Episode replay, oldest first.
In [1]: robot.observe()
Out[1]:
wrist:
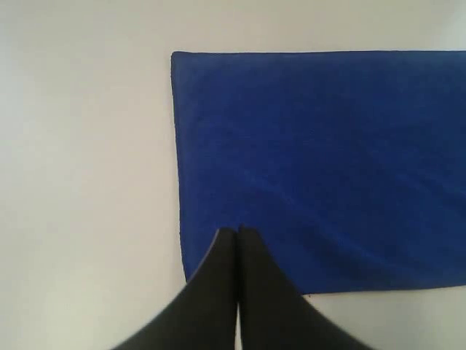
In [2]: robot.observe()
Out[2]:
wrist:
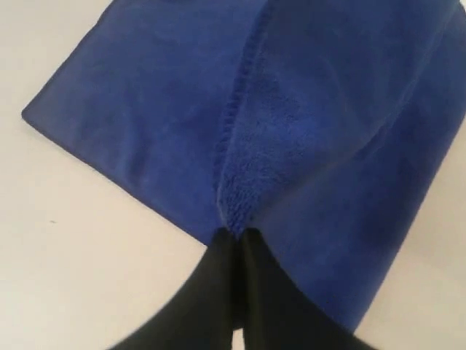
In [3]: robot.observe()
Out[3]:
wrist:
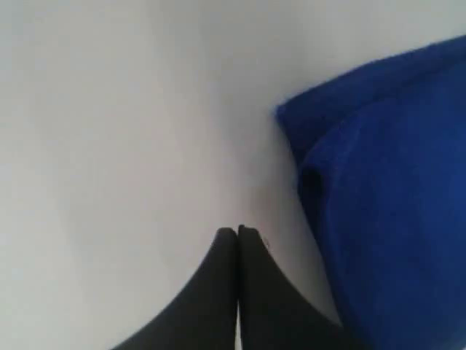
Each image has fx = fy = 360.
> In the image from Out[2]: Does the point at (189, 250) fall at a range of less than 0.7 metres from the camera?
yes
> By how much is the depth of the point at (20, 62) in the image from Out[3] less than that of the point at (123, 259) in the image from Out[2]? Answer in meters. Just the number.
0.175
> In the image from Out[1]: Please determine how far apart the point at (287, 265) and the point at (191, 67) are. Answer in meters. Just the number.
0.254
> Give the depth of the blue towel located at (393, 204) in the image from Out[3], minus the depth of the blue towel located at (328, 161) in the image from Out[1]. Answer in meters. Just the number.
-0.161
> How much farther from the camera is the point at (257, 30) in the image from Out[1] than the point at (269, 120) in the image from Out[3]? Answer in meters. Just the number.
0.277
